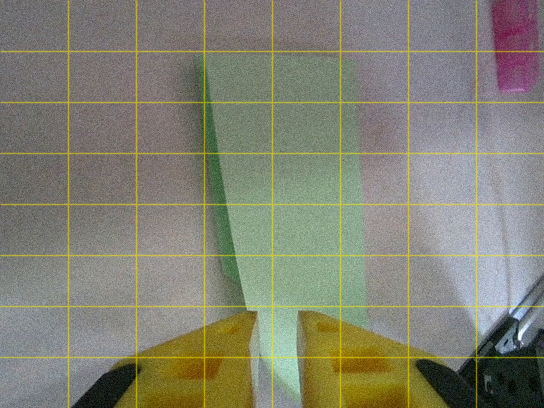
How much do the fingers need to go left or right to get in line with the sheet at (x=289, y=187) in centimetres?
0.7 to the right
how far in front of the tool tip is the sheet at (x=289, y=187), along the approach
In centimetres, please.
9.6
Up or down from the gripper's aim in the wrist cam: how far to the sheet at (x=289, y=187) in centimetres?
0.2 up
